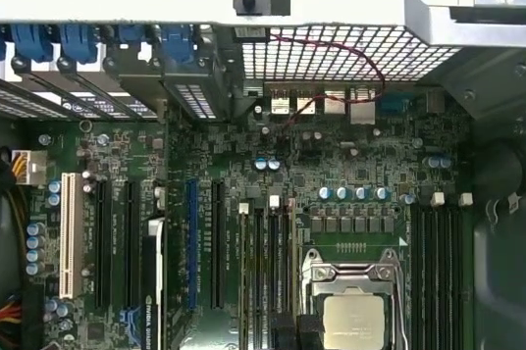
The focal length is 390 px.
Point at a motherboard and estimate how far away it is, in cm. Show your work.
Pixel: (323, 215)
Edges: (29, 264), (471, 225)
Apparent size = sqrt((471 - 29)^2 + (264 - 225)^2) = 444 px
Physical size: about 31.7 cm
Depth = focal length * physical size / apparent size = 390 * 31.7 / 444 = 27.8 cm
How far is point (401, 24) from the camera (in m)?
0.135
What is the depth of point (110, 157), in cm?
27.9
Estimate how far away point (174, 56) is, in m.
0.164
